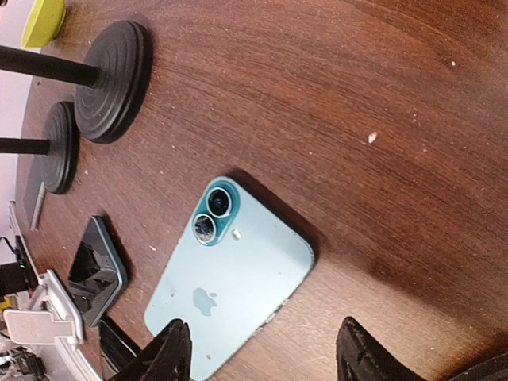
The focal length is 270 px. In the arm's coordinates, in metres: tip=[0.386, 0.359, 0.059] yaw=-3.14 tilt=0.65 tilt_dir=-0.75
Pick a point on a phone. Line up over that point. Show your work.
Phone: at (239, 262)
Going straight down, the gripper lands at: (301, 295)
Gap right in the image ≈ -0.033 m
Gap up in the image ≈ 0.017 m
Image right, in the arm's axes = (cos(yaw), sin(yaw)) = (cos(-3.14), sin(-3.14)) = (-1.000, -0.002)
Image up, in the arm's axes = (-sin(yaw), cos(yaw)) = (0.002, -1.000)
Move = gap right × image right + gap up × image up = -0.033 × (-1.000, -0.002) + 0.017 × (0.002, -1.000) = (0.033, -0.017) m
Goal = tip + move = (0.386, 0.359) + (0.033, -0.017) = (0.419, 0.342) m
Length of the move = √(0.033² + (-0.017)²) = 0.037 m
Already lined up (within 0.02 m)? 0.037 ≥ 0.02, so no
